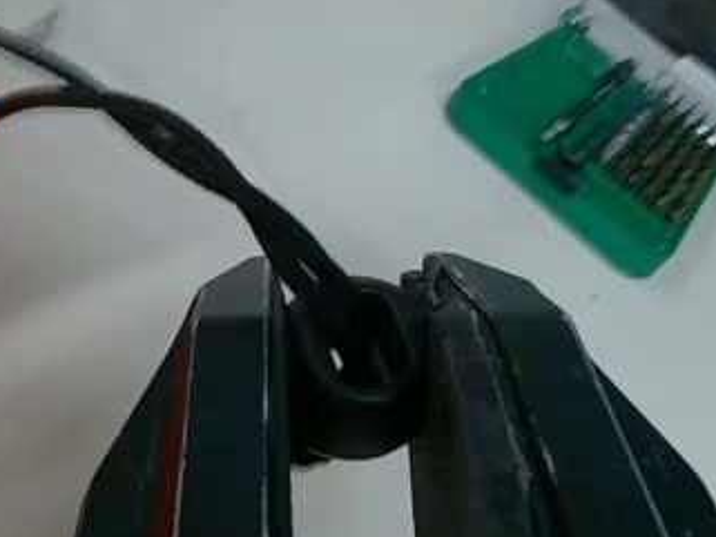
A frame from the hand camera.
1. Please give distance of the surface at 529,5 from the surface at 487,232. Measure in millimeters. Roughly is fine. Use a full sentence.
The vector from the surface at 529,5 to the surface at 487,232 has a length of 214 mm.
2. closer one? the surface at 520,321 / the surface at 585,266
Use a full sentence.
Between the surface at 520,321 and the surface at 585,266, the one more in the foreground is the surface at 520,321.
3. Can you tell me whether the surface at 529,5 or the surface at 594,377 is closer to the camera? Use a full sentence.
In this photo, of the surface at 529,5 and the surface at 594,377, the one closer to the camera is the surface at 594,377.
